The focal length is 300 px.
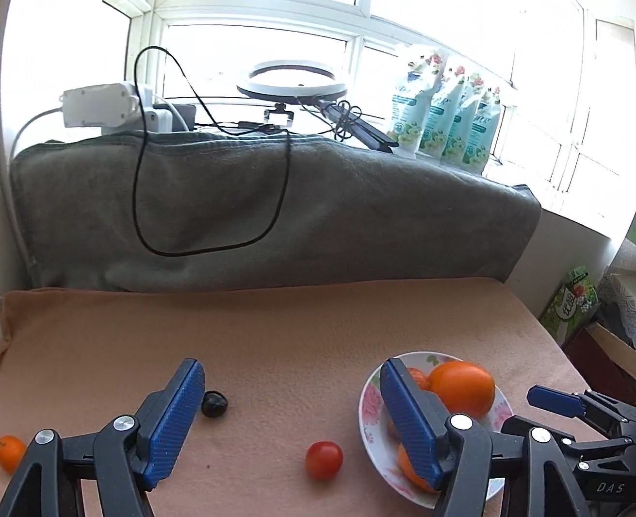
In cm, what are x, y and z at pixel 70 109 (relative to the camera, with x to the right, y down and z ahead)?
(-28.5, -18.8, 22.9)

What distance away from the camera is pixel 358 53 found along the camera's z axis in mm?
910

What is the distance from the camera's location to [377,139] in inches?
15.21

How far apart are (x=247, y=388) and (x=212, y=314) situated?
106 mm

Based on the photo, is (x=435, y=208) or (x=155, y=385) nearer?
(x=155, y=385)

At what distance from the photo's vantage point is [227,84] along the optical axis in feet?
2.925

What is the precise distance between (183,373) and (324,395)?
206 mm

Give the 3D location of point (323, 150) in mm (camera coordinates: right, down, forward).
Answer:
(8, -120, 315)

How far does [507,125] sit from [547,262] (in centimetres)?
102.9

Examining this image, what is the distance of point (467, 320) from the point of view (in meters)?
0.411

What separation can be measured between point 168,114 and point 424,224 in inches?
13.80

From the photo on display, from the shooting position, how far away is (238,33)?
0.797m

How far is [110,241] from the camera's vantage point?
28.8 cm

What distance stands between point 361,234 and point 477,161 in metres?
0.422

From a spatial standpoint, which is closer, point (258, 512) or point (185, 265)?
point (258, 512)

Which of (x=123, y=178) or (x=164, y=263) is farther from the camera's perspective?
(x=164, y=263)

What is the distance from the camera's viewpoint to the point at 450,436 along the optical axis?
0.221 feet

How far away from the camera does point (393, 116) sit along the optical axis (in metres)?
0.524

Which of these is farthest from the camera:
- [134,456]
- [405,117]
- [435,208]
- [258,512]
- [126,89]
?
[405,117]

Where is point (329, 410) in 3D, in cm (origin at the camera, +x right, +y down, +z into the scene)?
(1.3, 14.4, 25.9)

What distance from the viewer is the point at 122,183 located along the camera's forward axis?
0.256 m

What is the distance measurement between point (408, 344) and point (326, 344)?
0.108 meters

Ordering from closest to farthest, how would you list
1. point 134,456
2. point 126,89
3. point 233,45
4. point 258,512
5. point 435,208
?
1. point 134,456
2. point 258,512
3. point 126,89
4. point 435,208
5. point 233,45
